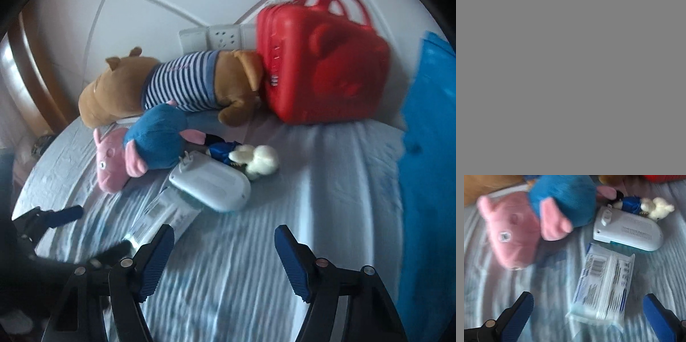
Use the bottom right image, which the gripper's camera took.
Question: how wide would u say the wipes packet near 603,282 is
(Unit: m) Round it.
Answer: 0.07 m.

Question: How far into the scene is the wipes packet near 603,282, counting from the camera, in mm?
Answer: 181 mm.

